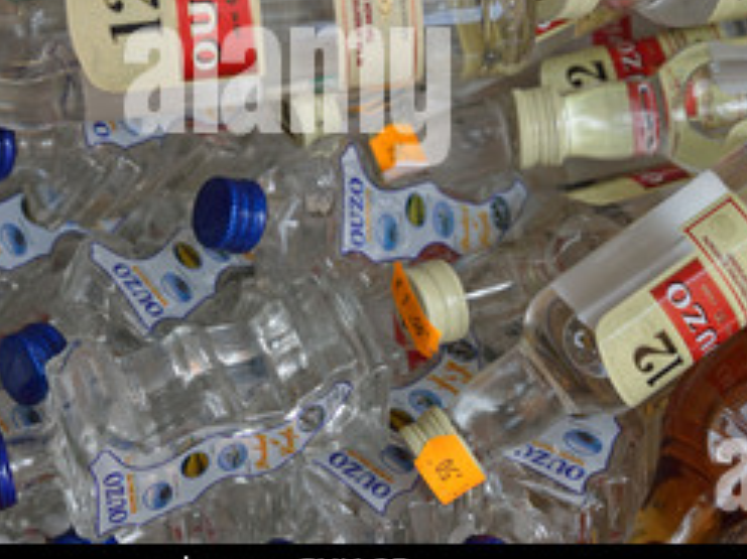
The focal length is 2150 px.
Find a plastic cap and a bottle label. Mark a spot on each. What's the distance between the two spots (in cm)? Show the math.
Plastic cap: at (28, 361), depth ≈ 47.5 cm
Bottle label: at (204, 463), depth ≈ 48.1 cm
Difference in the image plane ≈ 4.5 cm
Depth difference = 48.1 - 47.5 = 0.6 cm
Straight-line distance = sqrt(difference in the image plane^2 + depth difference^2) = sqrt(4.5^2 + 0.6^2) = 4.5 cm
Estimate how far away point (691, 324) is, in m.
0.460
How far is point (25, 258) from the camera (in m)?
0.511
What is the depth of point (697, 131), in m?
0.513
